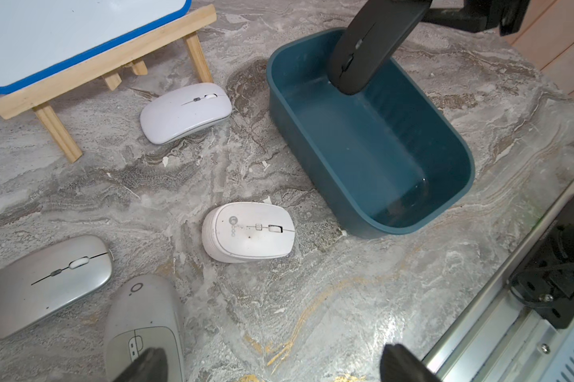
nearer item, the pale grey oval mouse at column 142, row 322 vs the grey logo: the pale grey oval mouse
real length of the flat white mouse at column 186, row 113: 10.7 centimetres
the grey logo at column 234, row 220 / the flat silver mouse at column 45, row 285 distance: 17.3 centimetres
